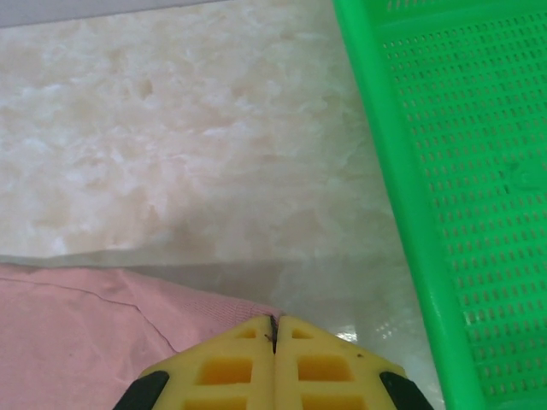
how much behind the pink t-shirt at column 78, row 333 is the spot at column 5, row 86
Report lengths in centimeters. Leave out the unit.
5.4
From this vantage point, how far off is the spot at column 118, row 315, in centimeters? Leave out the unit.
23.6
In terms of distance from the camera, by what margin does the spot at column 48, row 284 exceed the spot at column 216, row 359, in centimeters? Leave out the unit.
17.8
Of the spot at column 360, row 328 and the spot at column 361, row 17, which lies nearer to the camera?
spot at column 361, row 17
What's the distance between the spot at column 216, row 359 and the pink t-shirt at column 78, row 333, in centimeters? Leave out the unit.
22.0
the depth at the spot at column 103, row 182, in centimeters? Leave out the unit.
26.7
